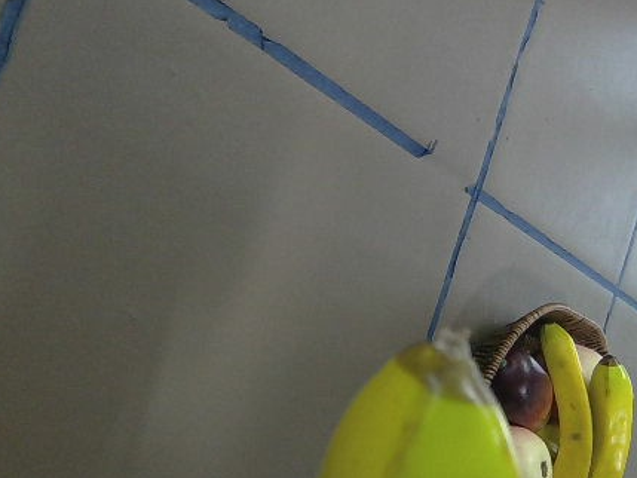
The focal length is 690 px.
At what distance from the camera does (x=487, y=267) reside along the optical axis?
0.620 m

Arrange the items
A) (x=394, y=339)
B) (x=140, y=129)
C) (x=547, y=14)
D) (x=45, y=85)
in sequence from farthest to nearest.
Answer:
(x=547, y=14)
(x=394, y=339)
(x=140, y=129)
(x=45, y=85)

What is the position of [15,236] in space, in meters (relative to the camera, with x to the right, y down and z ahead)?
(-0.133, -0.001, 0.303)

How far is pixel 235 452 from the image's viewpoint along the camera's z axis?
43.0 cm

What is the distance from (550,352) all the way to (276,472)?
0.307 meters

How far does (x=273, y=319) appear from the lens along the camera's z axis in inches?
17.00

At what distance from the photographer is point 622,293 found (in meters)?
0.899

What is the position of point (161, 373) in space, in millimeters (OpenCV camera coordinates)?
(-86, 73, 376)

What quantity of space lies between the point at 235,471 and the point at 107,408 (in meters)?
0.112

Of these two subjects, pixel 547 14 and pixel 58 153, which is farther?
pixel 547 14

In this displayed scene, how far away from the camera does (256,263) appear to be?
41.2 centimetres

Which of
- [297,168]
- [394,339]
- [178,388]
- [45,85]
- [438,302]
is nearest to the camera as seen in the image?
[45,85]

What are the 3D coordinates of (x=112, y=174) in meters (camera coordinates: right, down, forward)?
(-0.099, -0.031, 0.331)

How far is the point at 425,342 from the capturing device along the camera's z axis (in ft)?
1.855

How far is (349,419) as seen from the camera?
10.27 inches

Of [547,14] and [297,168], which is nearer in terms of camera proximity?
[297,168]

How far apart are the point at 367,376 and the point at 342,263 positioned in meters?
0.100

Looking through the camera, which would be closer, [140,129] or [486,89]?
[140,129]

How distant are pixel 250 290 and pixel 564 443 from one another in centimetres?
37.5

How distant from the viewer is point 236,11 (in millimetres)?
366

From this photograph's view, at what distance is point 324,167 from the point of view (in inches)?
17.28

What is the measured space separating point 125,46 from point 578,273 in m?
0.606

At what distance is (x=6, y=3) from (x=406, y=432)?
231mm
